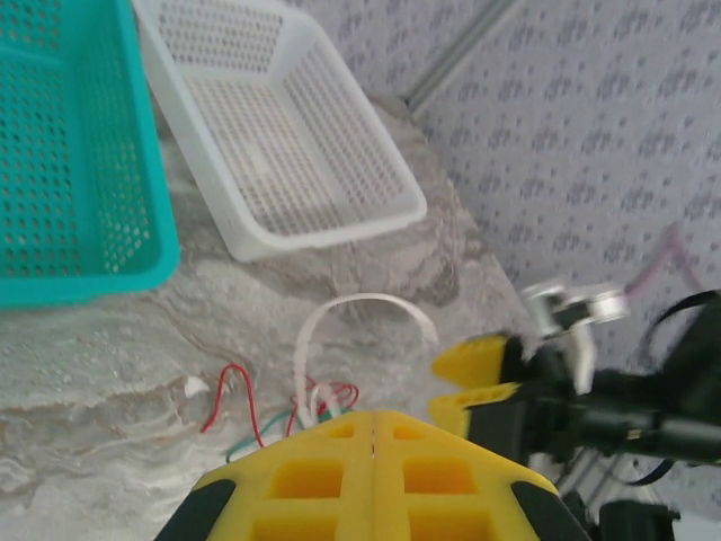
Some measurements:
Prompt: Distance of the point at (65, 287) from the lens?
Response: 267 mm

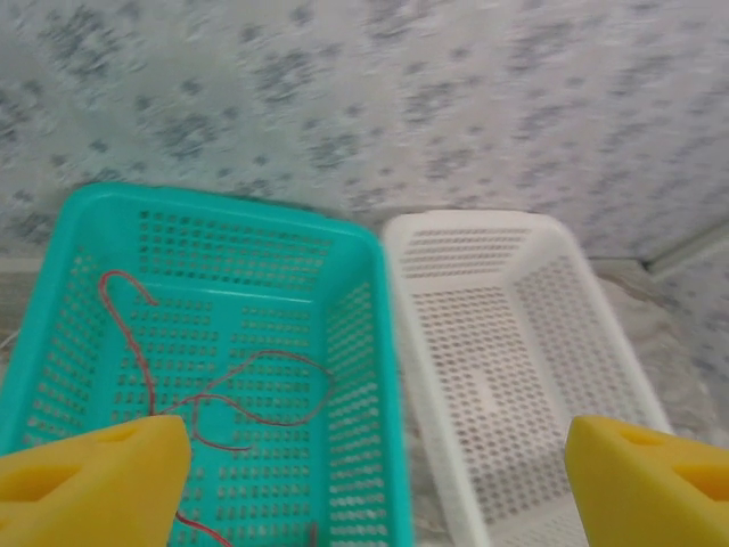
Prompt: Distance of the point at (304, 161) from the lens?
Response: 381 mm

